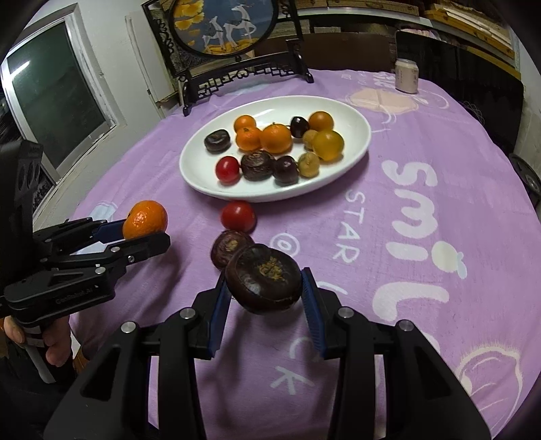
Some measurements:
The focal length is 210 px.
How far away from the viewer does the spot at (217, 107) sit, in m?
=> 0.466
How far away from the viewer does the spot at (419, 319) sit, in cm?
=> 11.0
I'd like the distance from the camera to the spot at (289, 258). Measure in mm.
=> 115
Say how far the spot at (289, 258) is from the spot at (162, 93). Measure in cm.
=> 168.7
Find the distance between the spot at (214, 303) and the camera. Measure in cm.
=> 8.4
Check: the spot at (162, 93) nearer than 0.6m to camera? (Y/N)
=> N
